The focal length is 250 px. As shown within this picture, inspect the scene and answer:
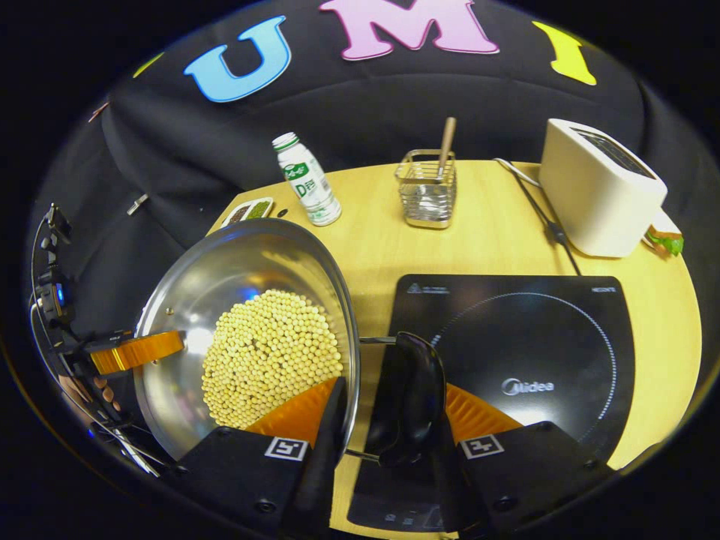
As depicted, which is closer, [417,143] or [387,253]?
[387,253]

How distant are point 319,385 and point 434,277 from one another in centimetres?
18.4

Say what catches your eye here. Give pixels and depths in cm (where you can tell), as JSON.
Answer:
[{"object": "pot", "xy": [238, 270], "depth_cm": 24.3}, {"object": "white drink bottle", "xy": [308, 179], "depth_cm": 36.2}, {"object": "black induction cooktop", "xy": [537, 337], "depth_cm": 17.8}, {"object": "white toaster", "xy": [597, 187]}, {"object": "wire utensil holder", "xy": [428, 195]}]

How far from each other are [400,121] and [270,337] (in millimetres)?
646

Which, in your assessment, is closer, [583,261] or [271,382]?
[271,382]

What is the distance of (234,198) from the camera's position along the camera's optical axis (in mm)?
784

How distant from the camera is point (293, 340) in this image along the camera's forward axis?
0.209 m

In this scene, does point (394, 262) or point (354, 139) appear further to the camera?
point (354, 139)

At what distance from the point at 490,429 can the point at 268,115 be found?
2.647 ft

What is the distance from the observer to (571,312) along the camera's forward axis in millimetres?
176

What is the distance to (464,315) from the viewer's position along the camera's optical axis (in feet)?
0.723

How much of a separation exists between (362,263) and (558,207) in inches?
13.64

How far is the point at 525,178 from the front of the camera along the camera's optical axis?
377mm

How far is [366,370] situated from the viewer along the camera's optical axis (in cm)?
24.2

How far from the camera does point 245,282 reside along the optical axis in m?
0.248

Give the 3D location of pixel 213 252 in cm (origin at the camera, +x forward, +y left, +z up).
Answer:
(23.0, 16.2, 2.3)

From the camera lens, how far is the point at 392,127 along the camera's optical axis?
55.4 cm

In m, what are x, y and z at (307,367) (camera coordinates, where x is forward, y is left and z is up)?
(0.188, 0.046, -0.094)
